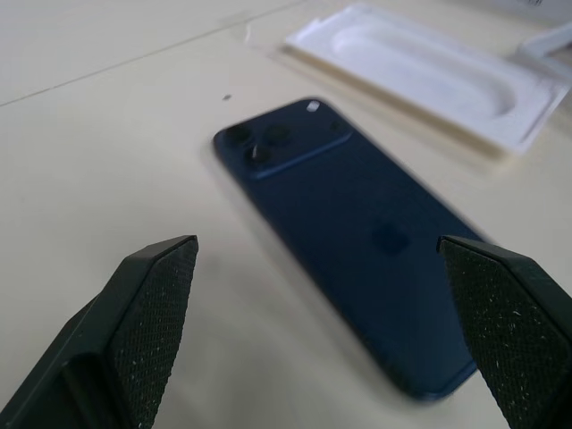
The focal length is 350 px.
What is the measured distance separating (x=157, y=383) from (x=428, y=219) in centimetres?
13.2

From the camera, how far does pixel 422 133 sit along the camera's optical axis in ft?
0.684

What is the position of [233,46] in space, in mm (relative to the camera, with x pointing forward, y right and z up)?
(260, -39, 127)

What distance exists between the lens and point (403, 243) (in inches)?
5.99

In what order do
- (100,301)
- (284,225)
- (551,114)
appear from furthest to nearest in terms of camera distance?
(551,114) > (284,225) > (100,301)

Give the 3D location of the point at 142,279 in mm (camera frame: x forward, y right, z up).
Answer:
(69, -28, -12)

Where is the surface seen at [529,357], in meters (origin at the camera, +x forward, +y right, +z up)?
(0.064, 0.045, -0.026)

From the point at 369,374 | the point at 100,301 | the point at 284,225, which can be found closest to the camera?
the point at 100,301

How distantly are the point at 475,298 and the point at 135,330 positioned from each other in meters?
0.074

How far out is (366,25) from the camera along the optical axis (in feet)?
0.925

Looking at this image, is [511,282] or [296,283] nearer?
[511,282]

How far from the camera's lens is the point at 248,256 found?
15.1 centimetres

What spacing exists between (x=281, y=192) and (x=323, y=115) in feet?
0.210

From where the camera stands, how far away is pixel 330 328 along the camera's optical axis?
0.433ft

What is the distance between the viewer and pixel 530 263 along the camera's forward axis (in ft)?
0.241

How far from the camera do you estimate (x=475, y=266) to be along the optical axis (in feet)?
0.270

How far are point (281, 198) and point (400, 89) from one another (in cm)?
12.8

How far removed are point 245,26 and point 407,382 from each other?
27.3 cm

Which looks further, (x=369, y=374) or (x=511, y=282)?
(x=369, y=374)

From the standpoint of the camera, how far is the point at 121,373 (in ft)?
0.193

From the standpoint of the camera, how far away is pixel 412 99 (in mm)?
226

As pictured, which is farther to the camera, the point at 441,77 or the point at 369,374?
the point at 441,77

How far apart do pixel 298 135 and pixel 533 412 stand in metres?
0.157
